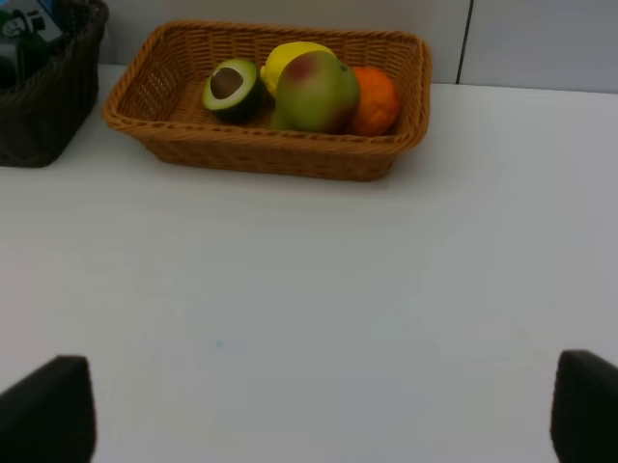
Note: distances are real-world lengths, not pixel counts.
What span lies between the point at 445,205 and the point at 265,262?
0.586 ft

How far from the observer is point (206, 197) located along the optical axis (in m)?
0.562

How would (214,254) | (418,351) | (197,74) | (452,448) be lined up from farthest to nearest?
(197,74), (214,254), (418,351), (452,448)

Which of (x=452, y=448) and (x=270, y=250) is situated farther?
(x=270, y=250)

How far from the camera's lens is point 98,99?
678mm

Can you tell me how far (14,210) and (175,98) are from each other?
8.12 inches

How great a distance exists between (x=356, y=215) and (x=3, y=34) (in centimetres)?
37.3

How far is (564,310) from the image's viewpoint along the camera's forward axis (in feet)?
1.536

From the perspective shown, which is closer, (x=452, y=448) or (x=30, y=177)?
(x=452, y=448)

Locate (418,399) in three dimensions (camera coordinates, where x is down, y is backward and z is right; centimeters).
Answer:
(11.8, -41.7, 7.6)

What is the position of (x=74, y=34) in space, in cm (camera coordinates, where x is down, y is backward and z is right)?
(-21.2, -63.4, -25.2)

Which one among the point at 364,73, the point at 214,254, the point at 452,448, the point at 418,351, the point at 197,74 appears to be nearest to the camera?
the point at 452,448

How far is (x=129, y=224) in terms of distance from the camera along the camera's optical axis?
53.9 cm

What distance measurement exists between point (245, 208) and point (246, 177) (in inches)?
1.69

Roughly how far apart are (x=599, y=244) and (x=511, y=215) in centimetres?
7.6

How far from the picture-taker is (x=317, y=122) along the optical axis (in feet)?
1.791

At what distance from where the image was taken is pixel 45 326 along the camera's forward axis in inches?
18.26

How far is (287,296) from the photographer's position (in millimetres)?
480

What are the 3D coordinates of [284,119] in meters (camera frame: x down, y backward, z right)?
(-0.110, -0.569, -0.026)

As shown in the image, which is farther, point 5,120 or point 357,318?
point 5,120

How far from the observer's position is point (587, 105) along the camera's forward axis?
0.654 m

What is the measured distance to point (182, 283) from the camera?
491 mm

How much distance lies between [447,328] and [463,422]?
77 mm
